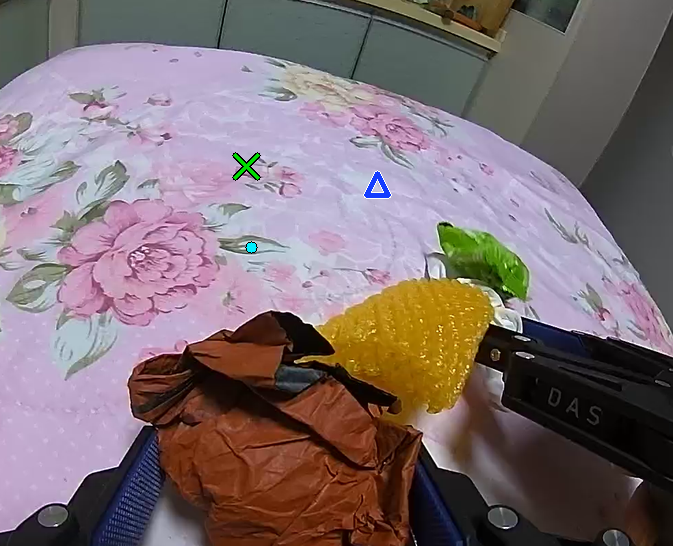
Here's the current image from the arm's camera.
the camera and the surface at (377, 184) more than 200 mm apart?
Yes
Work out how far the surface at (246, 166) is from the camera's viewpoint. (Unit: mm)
254
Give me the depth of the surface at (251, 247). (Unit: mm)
204
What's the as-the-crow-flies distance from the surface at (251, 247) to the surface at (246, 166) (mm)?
75
